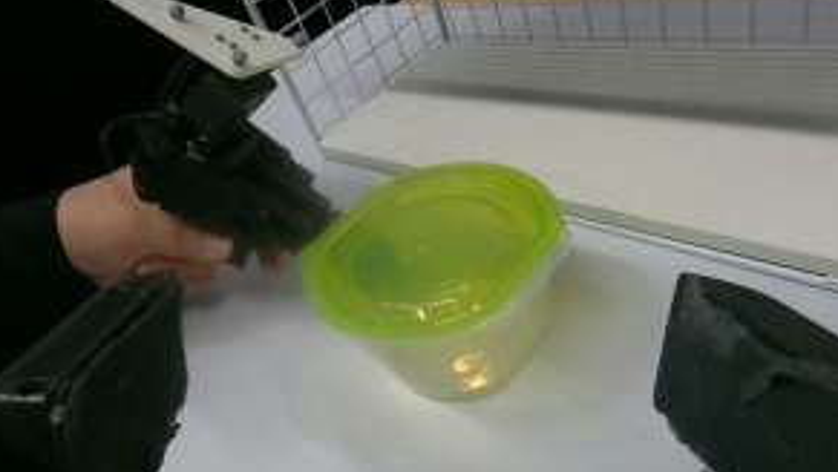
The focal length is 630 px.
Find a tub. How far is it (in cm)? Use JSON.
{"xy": [442, 243], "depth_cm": 26.4}
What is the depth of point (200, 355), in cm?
36.0
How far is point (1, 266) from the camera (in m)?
0.340
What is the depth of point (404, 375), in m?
0.264
